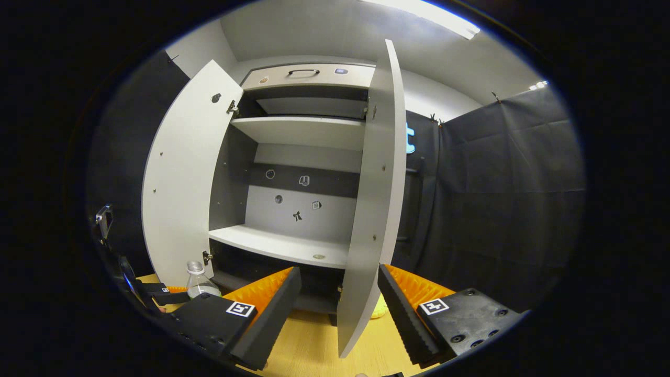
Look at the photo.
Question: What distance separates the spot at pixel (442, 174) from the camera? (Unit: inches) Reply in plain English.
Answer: Depth: 39.0 inches.

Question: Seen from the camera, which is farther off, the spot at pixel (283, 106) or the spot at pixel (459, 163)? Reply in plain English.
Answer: The farther one is the spot at pixel (459, 163).

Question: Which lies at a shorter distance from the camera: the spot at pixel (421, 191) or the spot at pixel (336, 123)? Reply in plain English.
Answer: The spot at pixel (336, 123), by the look of it.

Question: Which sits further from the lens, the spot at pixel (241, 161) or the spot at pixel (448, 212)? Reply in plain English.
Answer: I'd go with the spot at pixel (448, 212).

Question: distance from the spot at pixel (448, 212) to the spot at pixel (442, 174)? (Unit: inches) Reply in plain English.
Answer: Around 12.1 inches, point to point.

